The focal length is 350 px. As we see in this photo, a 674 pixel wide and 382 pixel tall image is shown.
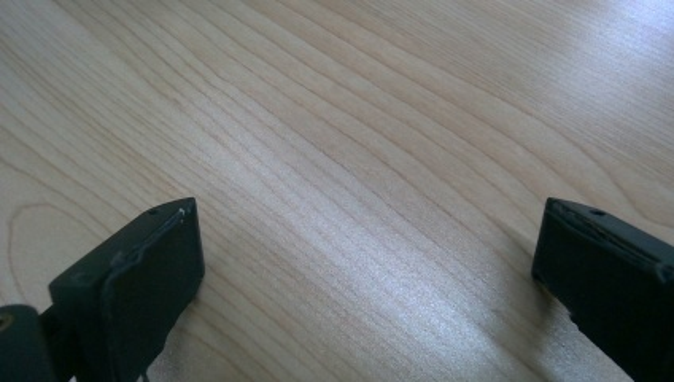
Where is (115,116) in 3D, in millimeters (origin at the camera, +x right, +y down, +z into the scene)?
(-79, -26, 123)

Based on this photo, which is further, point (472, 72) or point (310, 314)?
point (472, 72)

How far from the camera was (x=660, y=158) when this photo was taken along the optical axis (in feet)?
0.372

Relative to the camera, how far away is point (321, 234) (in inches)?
4.04

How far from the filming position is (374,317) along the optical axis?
0.092m

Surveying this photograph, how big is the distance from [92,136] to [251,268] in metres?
0.076

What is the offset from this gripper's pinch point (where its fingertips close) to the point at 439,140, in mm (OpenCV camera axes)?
(26, -23, 5)

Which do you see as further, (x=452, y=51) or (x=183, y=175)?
(x=452, y=51)

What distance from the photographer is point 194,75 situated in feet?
0.431

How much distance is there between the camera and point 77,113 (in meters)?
0.123

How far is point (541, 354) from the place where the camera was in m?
0.088

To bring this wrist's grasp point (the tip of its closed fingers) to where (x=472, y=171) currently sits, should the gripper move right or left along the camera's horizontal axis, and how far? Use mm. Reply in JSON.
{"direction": "right", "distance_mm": 35}

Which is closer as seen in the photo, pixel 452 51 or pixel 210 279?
pixel 210 279

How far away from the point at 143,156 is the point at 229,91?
0.123ft

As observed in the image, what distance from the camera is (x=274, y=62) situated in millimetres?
134

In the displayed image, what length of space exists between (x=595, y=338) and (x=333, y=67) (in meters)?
0.113

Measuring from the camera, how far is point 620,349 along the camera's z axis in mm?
61

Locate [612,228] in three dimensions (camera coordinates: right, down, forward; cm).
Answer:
(5.2, 0.7, 6.4)

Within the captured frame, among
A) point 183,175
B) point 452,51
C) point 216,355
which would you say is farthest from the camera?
point 452,51

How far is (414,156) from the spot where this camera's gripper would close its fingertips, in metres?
0.024

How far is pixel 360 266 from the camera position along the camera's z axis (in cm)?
9.8

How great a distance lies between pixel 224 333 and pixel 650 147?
0.482 feet

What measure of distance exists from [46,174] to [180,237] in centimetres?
7.5

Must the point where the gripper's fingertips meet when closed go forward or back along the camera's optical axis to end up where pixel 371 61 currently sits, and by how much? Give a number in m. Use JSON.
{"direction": "forward", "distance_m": 0.021}

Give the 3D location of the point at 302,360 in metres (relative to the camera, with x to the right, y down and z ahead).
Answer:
(-0.009, 0.043, 0.088)

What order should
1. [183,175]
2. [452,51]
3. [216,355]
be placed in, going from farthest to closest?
[452,51] > [183,175] > [216,355]

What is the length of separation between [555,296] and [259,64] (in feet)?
0.404
